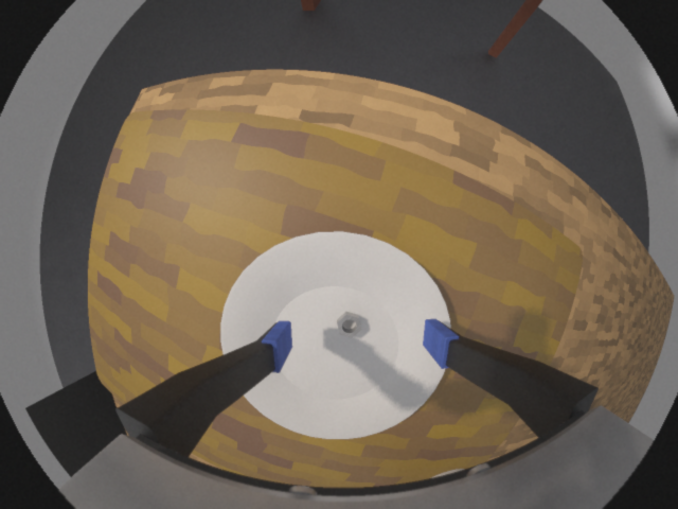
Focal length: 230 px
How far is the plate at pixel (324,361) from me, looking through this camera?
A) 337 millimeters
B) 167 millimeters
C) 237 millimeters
B) 167 millimeters
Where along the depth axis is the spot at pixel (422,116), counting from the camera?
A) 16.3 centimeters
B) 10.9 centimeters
A) 16.3 centimeters
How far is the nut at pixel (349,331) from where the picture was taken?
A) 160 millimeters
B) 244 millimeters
A) 160 millimeters
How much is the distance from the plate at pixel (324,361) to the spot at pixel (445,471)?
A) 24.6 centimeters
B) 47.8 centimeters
A) 24.6 centimeters
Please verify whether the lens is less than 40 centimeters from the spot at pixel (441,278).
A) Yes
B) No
A) Yes
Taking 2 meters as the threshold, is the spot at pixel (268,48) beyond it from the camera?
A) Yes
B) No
B) No
